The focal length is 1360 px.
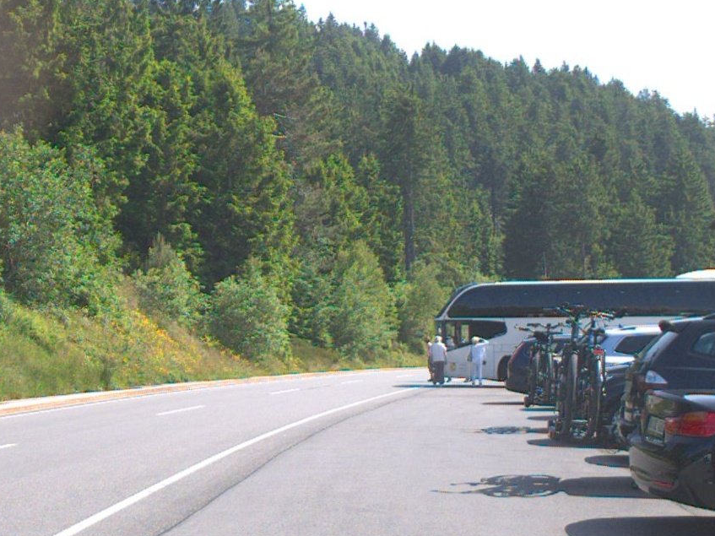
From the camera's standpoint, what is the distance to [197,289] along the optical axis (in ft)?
221

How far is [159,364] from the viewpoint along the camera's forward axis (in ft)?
168

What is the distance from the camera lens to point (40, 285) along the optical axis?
4643cm

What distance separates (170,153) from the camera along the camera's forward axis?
72.1m

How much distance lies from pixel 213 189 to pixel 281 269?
18.5 feet

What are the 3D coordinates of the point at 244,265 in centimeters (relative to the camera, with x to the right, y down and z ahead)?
(-595, -13, 7176)

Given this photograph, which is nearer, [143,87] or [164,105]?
[143,87]

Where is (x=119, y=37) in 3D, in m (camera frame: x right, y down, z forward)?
(-10.16, -9.41, 57.86)

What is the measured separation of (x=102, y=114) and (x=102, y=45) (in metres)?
3.68

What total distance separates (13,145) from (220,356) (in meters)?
18.2

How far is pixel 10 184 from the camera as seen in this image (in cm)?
4434

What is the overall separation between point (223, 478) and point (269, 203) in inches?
2391

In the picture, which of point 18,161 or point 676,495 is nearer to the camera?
point 676,495

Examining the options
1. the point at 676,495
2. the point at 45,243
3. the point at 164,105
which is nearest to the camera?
the point at 676,495

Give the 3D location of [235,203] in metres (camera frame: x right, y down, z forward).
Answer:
(-6.61, -3.34, 73.73)

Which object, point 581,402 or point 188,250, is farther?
point 188,250

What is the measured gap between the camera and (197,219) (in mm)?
73651

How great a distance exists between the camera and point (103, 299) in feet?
171

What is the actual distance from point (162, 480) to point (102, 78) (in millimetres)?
43572

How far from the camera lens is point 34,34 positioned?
52.8 meters

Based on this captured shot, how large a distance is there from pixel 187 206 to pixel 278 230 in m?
5.17

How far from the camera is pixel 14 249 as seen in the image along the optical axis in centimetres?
4415

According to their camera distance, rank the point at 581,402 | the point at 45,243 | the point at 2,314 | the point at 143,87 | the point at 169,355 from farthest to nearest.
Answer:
the point at 143,87, the point at 169,355, the point at 45,243, the point at 2,314, the point at 581,402
